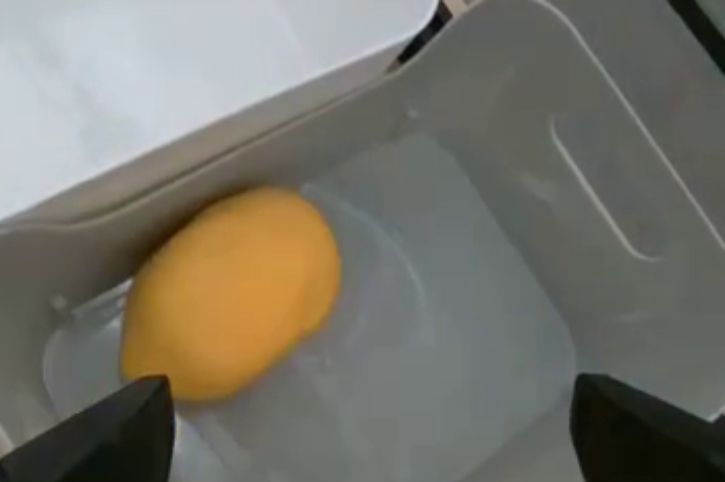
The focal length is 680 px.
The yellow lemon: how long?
I make the yellow lemon about 0.077 m.
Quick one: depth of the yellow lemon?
0.193 m or so.
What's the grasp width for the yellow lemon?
I'd estimate 0.047 m.
